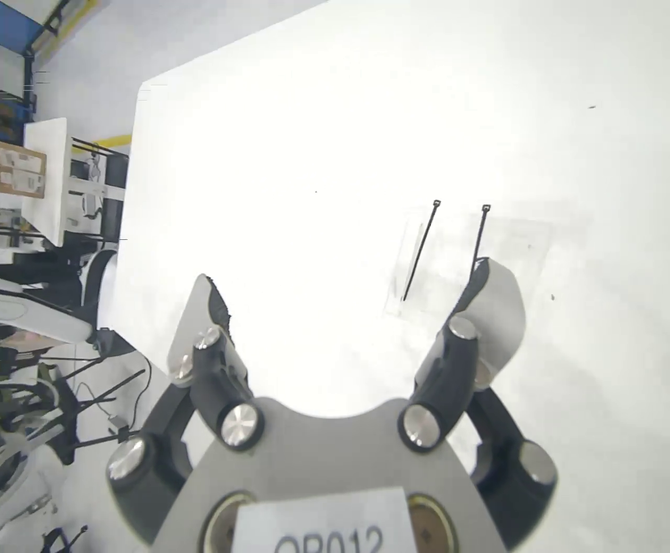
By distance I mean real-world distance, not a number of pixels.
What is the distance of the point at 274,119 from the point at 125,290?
0.530 m

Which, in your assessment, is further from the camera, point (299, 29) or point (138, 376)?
point (138, 376)

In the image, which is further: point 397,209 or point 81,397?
point 81,397

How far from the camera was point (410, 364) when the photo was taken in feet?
0.742

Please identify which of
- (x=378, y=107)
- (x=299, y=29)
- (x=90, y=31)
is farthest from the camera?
(x=90, y=31)

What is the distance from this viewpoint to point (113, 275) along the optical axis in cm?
144.0

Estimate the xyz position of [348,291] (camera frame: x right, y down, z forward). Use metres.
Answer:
(0.012, 0.031, 0.262)

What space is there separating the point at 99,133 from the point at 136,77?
0.828 meters

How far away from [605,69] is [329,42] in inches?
10.26

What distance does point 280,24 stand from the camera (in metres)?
0.316

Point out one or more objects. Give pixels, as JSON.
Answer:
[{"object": "faint clear sheet", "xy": [523, 246]}]

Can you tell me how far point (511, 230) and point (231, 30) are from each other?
1.846m

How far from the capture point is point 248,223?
1.118 feet

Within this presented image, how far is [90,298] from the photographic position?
1470 millimetres

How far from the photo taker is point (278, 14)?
1.143 m

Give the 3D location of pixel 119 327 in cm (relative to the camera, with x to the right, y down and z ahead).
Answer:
(-52.1, 15.3, 54.8)

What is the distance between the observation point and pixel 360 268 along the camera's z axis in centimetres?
25.5

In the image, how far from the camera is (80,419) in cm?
253.1
